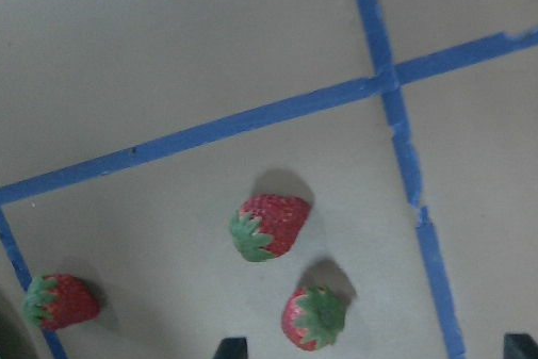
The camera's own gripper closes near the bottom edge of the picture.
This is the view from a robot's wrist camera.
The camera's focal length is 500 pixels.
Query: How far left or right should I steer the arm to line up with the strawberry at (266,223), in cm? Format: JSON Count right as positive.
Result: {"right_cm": -4.6}
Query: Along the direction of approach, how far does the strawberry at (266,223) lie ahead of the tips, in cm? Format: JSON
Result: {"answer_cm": 7.6}
